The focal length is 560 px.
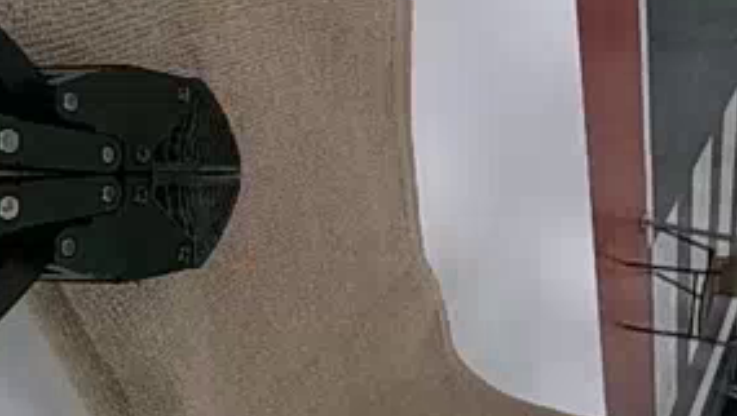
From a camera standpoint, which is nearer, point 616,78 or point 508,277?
point 508,277

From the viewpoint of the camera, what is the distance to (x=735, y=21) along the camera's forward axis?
4.471 meters

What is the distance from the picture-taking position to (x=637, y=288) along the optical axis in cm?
354.6

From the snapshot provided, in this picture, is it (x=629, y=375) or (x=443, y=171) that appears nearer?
(x=443, y=171)

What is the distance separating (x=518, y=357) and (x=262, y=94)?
1.075 ft

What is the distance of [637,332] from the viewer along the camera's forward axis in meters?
3.603

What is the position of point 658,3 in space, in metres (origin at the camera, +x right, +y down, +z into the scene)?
(1.622, -1.146, 2.919)

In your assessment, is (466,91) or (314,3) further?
(466,91)

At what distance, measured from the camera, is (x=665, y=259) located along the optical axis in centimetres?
393.0

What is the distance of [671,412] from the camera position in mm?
4821

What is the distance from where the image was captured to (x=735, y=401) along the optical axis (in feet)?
22.448

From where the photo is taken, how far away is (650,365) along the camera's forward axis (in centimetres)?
412.6

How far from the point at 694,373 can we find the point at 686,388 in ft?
0.841

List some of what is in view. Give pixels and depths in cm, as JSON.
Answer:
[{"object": "towel", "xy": [306, 125], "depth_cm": 25.7}]

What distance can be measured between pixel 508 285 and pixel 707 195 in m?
5.092

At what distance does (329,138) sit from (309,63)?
37 mm

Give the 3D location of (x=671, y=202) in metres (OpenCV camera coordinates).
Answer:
(2.173, -0.033, 3.821)

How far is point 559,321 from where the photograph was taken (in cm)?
50.7
